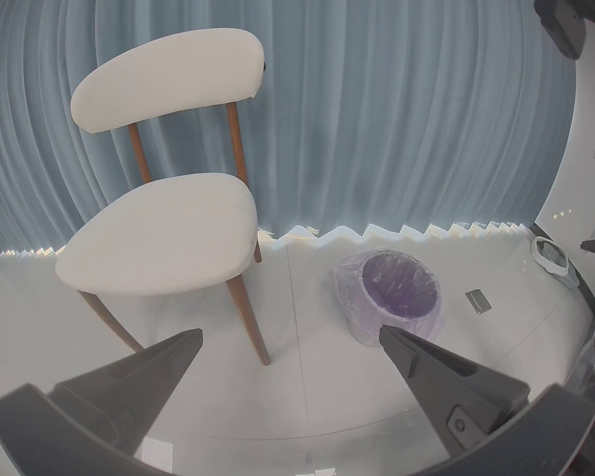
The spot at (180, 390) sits forty centimetres from the camera.
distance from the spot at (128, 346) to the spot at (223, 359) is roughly twenty-eight centimetres
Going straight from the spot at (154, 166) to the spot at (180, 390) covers seventy-six centimetres.
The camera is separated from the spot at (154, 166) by fifty-eight centimetres.
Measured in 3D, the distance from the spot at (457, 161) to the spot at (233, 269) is one hundred one centimetres.
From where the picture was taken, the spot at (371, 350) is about fifty-four centimetres away.
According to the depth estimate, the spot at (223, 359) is fifty centimetres from the camera.
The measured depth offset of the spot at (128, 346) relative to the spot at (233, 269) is twelve centimetres.
